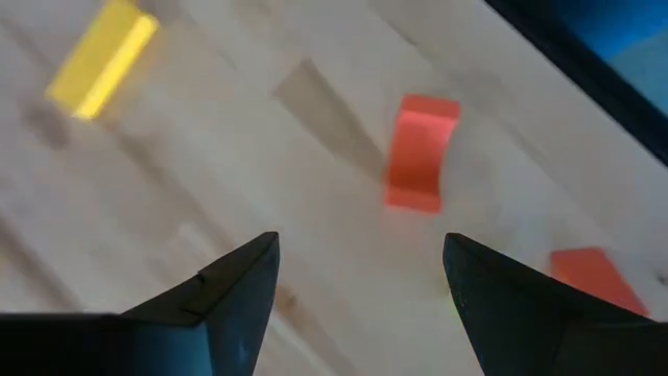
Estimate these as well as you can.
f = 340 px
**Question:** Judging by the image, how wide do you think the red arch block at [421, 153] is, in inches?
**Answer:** About 1.2 inches

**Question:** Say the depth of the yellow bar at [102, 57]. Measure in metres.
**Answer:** About 0.205 metres

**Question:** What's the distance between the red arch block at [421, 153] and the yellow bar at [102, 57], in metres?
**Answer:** About 0.202 metres

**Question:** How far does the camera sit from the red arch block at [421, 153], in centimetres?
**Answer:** About 19.7 centimetres

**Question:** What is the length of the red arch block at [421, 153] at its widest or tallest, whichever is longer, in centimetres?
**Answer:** About 6.2 centimetres

